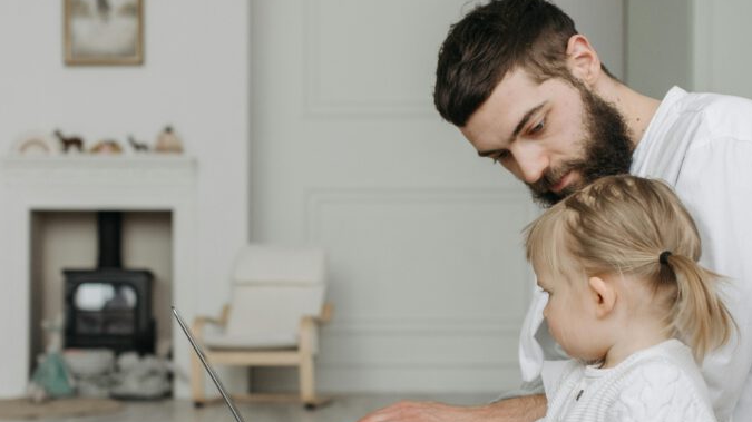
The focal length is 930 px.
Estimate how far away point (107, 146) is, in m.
4.531
